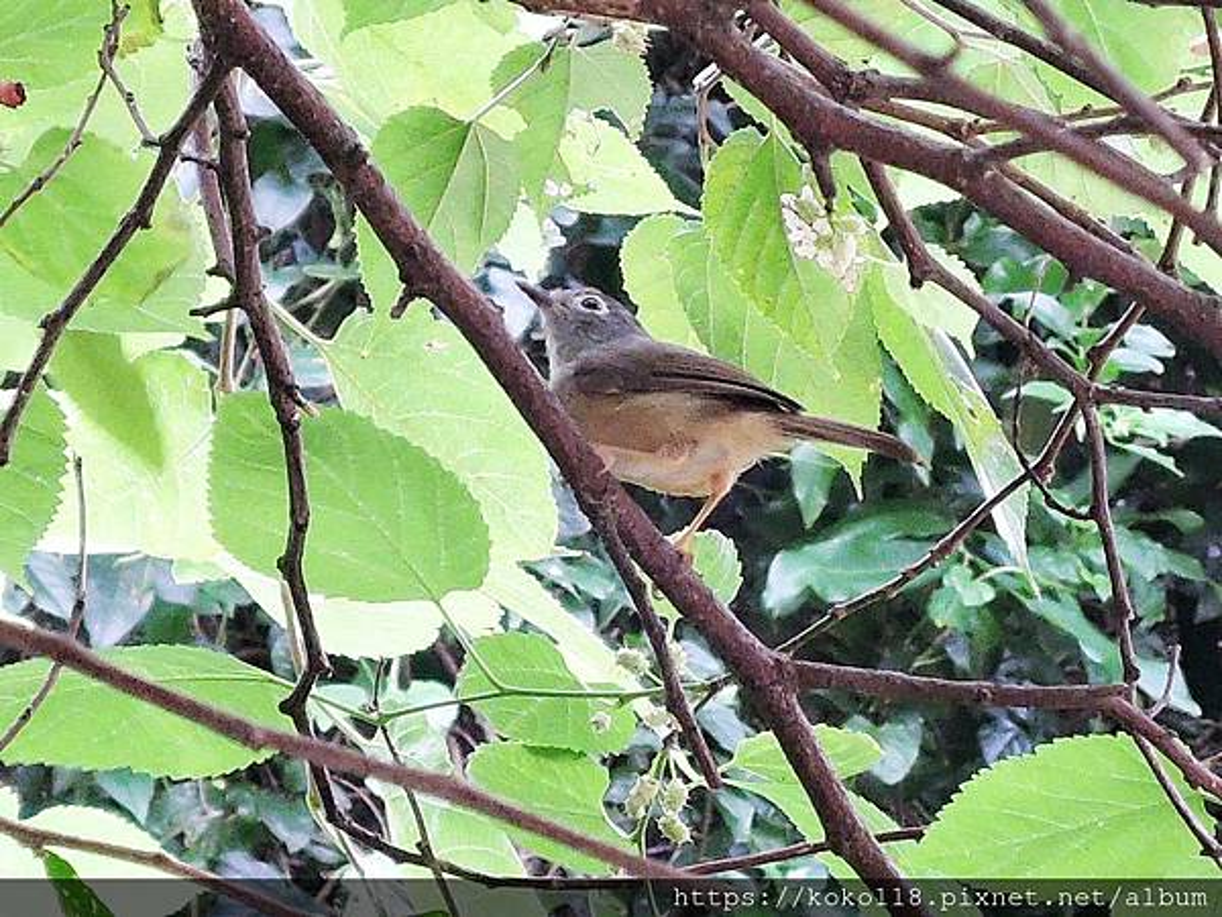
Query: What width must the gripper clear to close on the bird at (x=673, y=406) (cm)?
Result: 4.3 centimeters
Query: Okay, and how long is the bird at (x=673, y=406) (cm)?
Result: 13.0 centimeters
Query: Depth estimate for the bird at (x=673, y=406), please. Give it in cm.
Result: 72.7 centimeters
